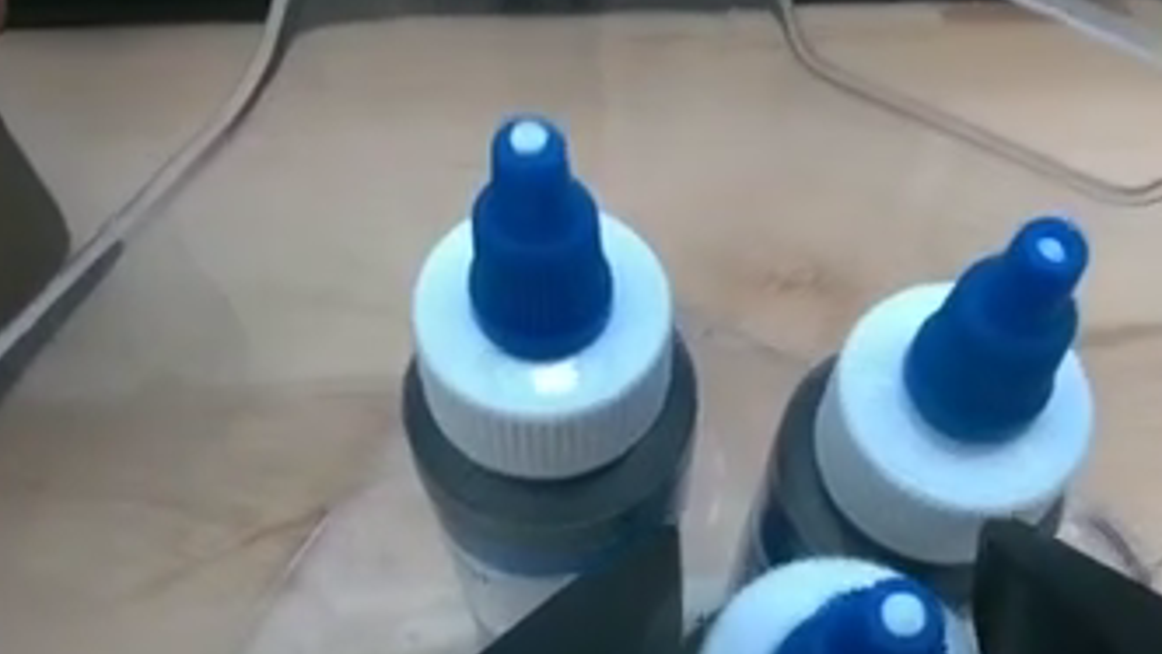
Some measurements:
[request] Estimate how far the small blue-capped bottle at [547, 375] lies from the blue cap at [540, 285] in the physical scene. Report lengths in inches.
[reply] 0.4
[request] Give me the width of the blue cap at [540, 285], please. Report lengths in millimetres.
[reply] 11
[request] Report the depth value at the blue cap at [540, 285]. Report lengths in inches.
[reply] 4.2
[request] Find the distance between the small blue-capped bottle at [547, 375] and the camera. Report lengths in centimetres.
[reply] 11.3
